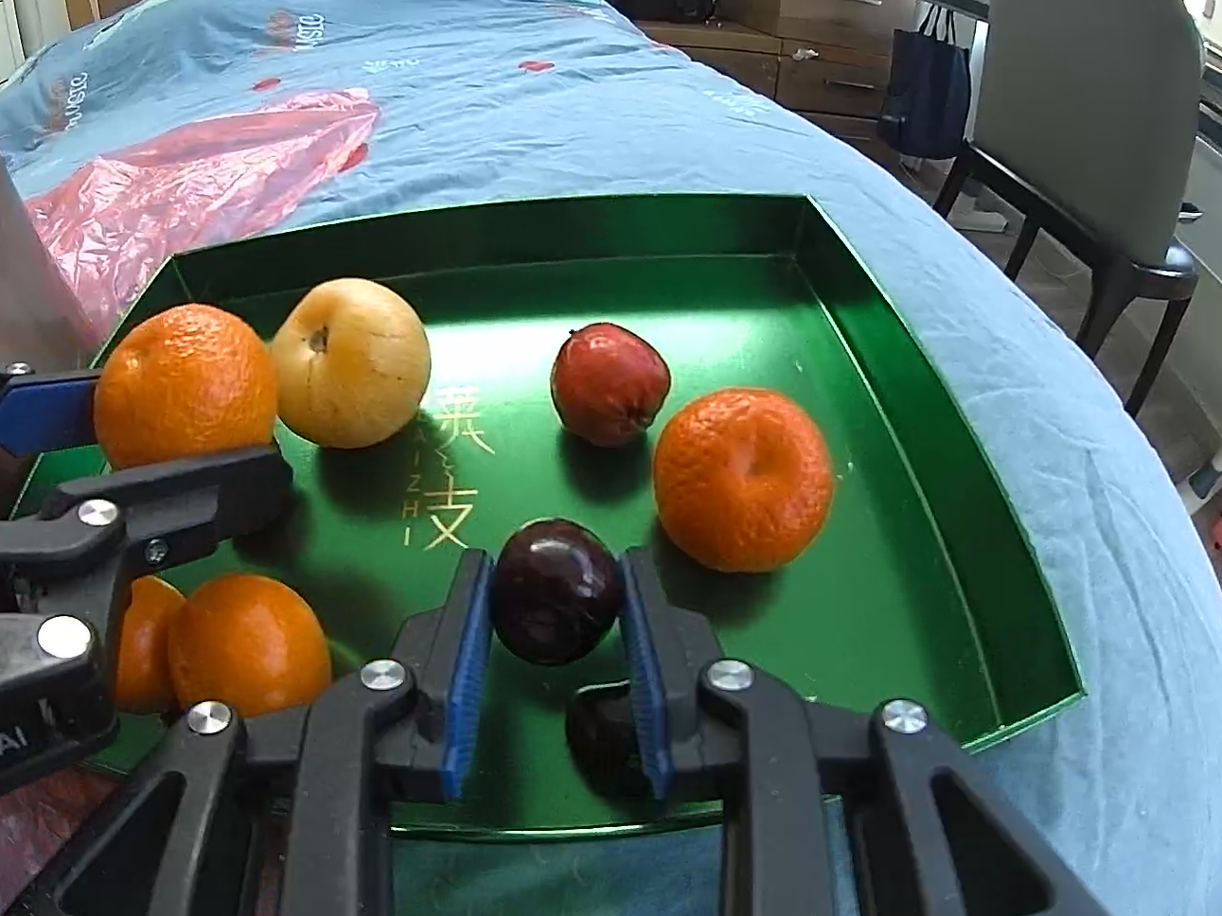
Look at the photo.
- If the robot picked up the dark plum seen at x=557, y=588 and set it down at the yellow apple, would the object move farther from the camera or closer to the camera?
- Farther
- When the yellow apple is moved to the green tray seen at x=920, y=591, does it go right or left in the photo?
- Right
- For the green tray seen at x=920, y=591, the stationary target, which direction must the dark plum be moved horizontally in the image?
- Right
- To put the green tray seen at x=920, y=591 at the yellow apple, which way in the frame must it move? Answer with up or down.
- Up
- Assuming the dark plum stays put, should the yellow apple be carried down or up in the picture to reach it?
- Down
